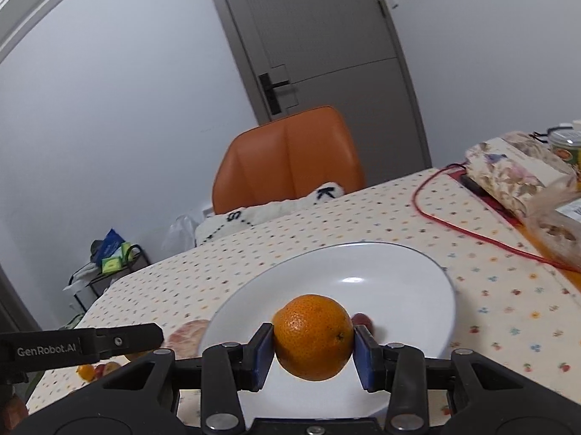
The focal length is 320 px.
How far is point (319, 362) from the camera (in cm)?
12.2
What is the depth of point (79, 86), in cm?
131.9
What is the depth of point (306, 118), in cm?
81.7
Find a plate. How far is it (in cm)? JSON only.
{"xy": [391, 273], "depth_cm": 27.8}
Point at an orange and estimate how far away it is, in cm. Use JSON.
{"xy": [313, 342], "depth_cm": 12.1}
